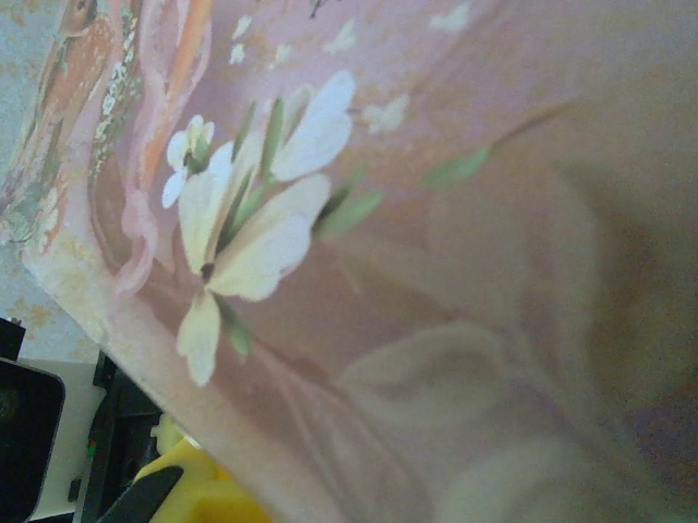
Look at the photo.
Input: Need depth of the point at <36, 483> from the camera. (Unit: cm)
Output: 11.9 cm from the camera.
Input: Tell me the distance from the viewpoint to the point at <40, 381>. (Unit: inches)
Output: Approximately 5.0 in.
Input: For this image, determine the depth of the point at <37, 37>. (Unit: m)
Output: It's roughly 0.437 m from the lens.
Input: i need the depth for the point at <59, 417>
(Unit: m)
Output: Maybe 0.130 m.
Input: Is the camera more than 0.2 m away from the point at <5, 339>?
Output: No.
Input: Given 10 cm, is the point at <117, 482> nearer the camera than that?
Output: No.
